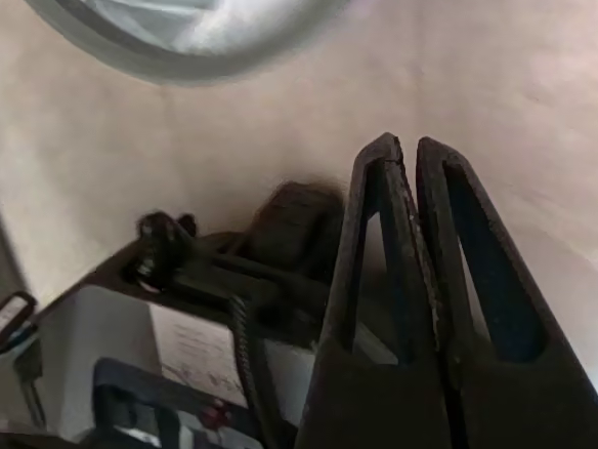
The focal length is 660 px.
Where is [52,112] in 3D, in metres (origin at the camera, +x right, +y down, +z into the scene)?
(-0.318, -0.148, 0.879)

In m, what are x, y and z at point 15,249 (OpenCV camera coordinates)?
(-0.448, 0.038, 1.096)

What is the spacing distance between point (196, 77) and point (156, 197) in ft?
1.650

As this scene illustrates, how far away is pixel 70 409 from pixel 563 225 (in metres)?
0.549

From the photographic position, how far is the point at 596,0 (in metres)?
0.501

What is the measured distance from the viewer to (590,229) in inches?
24.17

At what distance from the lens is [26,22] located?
2.676 feet

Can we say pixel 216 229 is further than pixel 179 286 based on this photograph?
Yes

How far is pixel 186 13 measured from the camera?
385 mm

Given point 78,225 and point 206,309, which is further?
point 78,225

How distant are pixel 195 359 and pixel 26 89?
1.636 feet

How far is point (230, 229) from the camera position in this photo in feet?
2.709

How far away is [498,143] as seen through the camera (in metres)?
0.607

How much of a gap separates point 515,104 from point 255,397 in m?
0.344

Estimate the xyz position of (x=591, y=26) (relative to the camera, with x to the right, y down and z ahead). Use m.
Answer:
(0.244, -0.165, 0.514)

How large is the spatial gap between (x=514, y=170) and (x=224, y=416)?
1.156ft

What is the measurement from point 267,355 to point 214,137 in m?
0.311

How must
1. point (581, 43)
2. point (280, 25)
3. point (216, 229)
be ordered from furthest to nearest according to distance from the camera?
point (216, 229) > point (581, 43) > point (280, 25)

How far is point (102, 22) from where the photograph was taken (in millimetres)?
396

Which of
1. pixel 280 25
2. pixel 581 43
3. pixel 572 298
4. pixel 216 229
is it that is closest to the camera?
pixel 280 25

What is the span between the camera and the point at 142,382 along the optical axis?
25.32 inches

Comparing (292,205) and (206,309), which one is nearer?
(206,309)

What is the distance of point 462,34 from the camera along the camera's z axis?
566 mm
